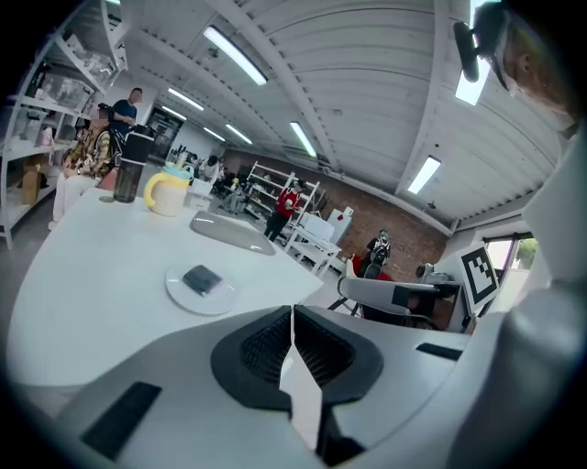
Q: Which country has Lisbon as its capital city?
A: Lisbon is the capital city of Portugal.
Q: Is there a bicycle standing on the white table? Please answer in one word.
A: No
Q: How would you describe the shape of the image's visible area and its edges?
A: The view is strongly curved by a wide-angle lens, with dark corners around the edges.
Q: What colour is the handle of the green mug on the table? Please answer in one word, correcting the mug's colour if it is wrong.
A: Yellow
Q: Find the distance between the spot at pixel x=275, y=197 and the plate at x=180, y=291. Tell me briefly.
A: It's about 15 feet.
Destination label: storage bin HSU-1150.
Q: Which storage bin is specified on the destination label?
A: The destination label specifies storage bin HSU-1150.
